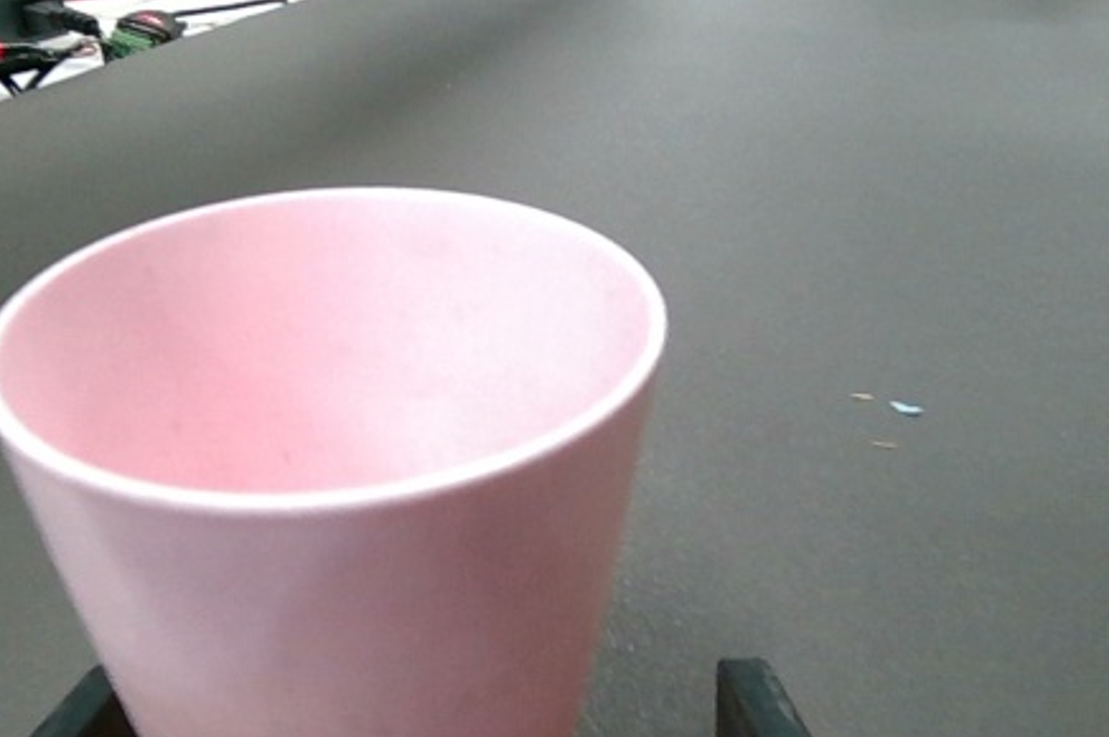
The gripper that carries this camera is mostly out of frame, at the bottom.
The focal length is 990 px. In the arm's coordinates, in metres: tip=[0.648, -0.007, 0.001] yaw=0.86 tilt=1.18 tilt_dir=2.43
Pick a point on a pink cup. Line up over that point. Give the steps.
Pink cup: pixel (319, 433)
Spot straight below the gripper: (436, 728)
Offset right in the image ≈ -0.016 m
Offset up in the image ≈ 0.011 m
Image right, in the arm's axes = (cos(yaw), sin(yaw)) = (cos(0.86), sin(0.86)) = (0.652, 0.758)
Image up, in the arm's axes = (-sin(yaw), cos(yaw)) = (-0.758, 0.652)
Move = offset right × image right + offset up × image up = -0.016 × (0.652, 0.758) + 0.011 × (-0.758, 0.652) = (-0.019, -0.005) m
Target = tip + move = (0.648, -0.007) + (-0.019, -0.005) = (0.629, -0.012) m
Distance to move = √((-0.019)² + (-0.005)²) = 0.01965 m
Lined up before the move (within 0.02 m)? 0.01965 < 0.02, so yes
